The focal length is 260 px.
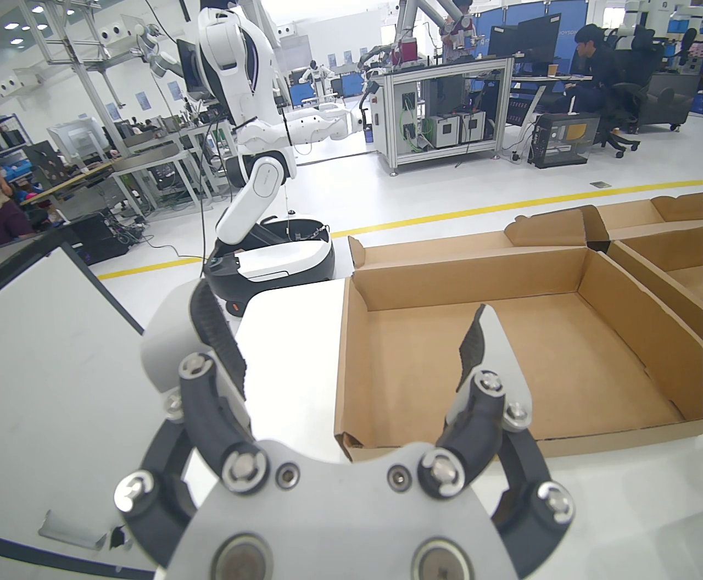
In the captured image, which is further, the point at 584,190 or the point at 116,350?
the point at 584,190

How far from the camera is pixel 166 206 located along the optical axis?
336.2 centimetres

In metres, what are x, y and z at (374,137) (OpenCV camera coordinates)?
(0.391, -1.900, 3.149)

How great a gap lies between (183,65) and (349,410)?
129.3 cm

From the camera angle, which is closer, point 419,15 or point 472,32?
point 472,32

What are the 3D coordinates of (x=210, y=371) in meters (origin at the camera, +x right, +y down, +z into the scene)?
(-0.039, 0.023, 0.076)

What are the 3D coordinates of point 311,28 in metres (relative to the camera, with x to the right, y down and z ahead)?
(-0.513, -4.282, 3.980)

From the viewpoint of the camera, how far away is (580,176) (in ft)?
7.263

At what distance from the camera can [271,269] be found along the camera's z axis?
50.58 inches

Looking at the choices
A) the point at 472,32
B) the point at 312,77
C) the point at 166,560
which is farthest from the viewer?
the point at 312,77

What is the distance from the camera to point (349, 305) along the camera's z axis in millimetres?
313

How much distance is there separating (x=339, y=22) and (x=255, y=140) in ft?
15.585

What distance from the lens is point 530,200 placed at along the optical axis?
203.3cm

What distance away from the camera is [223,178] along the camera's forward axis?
3.462 metres

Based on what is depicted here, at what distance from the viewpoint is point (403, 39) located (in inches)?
99.96

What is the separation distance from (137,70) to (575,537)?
6270 mm

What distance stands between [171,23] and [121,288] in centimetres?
429.8

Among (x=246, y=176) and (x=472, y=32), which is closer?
(x=246, y=176)

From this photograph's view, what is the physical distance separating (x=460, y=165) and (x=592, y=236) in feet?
9.439

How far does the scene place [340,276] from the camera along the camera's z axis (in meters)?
1.590

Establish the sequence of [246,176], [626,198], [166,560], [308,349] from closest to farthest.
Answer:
[166,560] < [308,349] < [246,176] < [626,198]

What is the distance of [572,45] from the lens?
2531 millimetres

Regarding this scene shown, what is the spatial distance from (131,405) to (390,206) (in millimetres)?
2252
